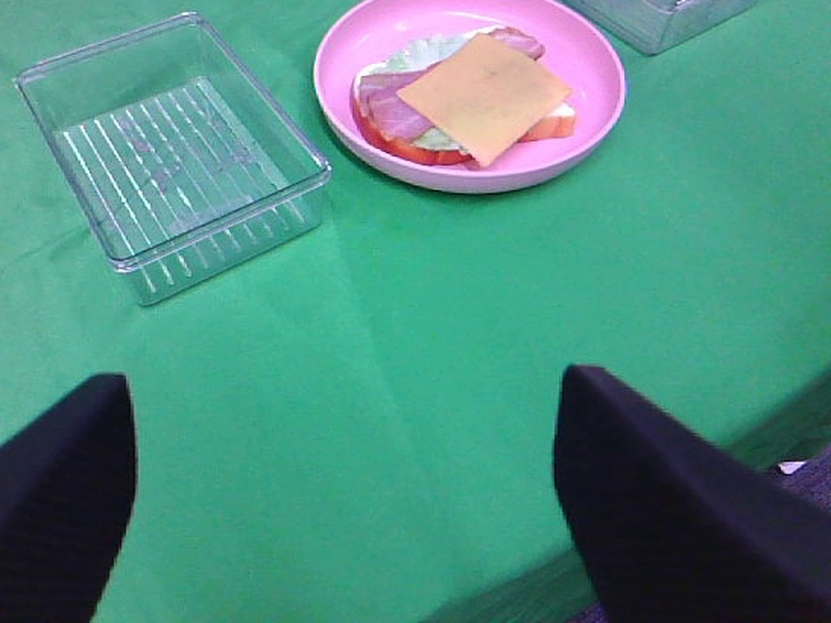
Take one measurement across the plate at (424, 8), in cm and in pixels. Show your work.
Actual size ≈ 21.0 cm
Edges: (315, 85), (625, 85)
Apparent size = 625 - 315 = 310 px
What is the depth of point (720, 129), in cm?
51.9
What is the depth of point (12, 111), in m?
0.544
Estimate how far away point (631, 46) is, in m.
0.581
